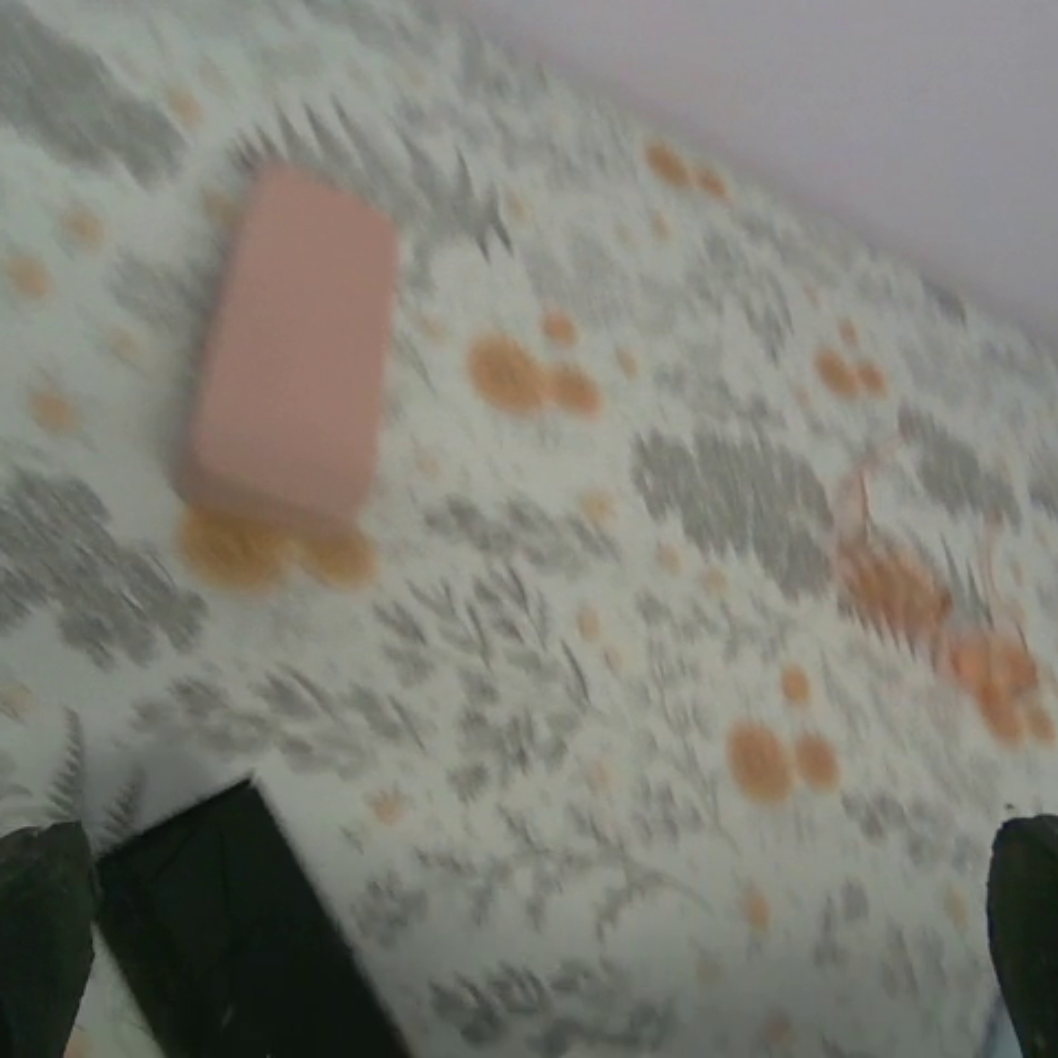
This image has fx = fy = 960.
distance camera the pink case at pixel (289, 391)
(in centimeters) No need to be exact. 36
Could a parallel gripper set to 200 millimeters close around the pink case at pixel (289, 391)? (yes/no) Yes.
